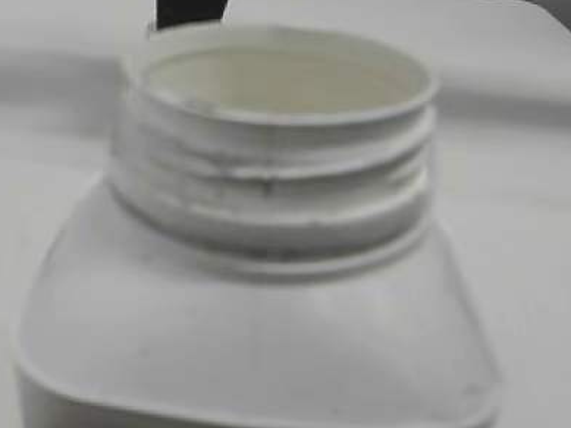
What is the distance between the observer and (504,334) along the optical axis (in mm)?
261

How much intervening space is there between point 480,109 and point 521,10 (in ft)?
0.812

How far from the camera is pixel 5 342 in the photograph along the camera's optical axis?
22.9 cm

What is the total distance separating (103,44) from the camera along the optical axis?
1.572 ft

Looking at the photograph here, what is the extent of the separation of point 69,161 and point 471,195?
19.1 centimetres

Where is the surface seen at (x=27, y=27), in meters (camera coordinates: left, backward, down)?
(0.178, -0.493, -0.129)

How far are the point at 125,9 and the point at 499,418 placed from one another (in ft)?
1.419

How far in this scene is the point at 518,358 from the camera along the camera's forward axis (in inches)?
9.90

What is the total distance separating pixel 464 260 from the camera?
0.983 ft

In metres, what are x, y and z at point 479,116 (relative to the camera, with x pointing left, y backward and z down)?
(-0.112, -0.437, -0.057)

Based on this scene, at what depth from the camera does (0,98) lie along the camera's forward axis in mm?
390

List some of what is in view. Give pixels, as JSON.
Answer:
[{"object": "bottle", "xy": [257, 355]}]

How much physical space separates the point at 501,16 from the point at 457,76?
0.168 m

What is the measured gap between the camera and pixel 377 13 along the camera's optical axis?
59.7 cm

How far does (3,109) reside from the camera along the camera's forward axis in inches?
14.92
